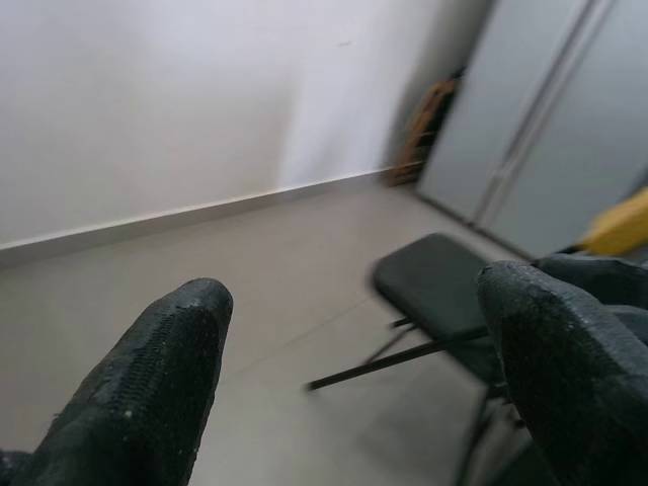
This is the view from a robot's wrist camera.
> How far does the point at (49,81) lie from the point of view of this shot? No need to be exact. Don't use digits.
Nine hundred fourteen millimetres.
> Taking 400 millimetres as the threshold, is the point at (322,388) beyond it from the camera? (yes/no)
Yes.
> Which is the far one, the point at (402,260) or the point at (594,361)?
The point at (402,260).
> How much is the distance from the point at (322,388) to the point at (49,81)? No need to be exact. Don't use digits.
Nine hundred fifty millimetres.
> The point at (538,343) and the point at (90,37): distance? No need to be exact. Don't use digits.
One thousand one hundred thirty millimetres.
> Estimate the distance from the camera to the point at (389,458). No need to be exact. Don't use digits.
Nine hundred thirteen millimetres.
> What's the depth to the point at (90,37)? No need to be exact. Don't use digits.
Nine hundred twenty-two millimetres.
